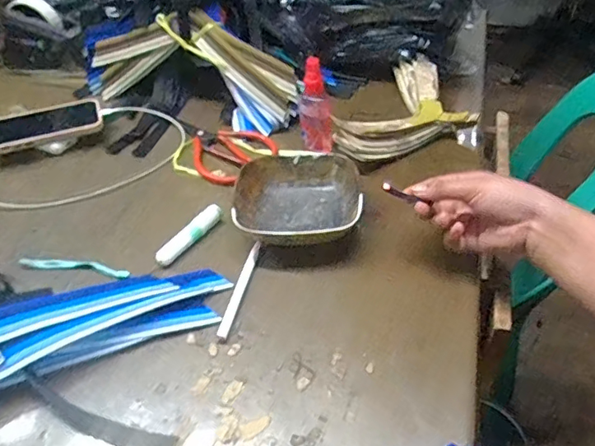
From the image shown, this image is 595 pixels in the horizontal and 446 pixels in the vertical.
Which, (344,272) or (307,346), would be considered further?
(344,272)

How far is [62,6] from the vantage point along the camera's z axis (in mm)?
908

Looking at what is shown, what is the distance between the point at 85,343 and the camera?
43.1cm

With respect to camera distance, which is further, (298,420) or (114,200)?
(114,200)

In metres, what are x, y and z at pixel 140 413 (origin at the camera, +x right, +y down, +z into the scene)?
(-0.120, 0.145, 0.397)

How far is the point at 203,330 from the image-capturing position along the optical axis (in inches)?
17.62

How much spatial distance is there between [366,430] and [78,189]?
1.448 ft

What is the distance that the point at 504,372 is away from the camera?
83.5cm

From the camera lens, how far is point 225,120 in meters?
0.72

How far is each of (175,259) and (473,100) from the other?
530mm

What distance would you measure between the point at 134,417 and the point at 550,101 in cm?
226.2

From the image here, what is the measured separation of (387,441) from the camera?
36.7 centimetres

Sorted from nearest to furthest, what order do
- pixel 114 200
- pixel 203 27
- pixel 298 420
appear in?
1. pixel 298 420
2. pixel 114 200
3. pixel 203 27

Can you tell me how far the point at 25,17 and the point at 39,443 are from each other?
0.70m

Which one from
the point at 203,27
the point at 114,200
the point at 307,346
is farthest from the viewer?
the point at 203,27

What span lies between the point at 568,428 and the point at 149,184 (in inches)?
39.53

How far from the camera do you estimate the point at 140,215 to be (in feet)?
1.90

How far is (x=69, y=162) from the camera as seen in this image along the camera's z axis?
0.67 meters

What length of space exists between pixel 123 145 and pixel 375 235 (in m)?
0.36

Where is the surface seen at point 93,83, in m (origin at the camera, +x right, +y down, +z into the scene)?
(-0.310, -0.212, 0.785)

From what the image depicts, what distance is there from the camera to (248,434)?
0.38m

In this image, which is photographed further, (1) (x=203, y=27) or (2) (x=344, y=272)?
(1) (x=203, y=27)

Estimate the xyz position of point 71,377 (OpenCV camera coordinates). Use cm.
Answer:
(-18.0, 12.3, 41.7)
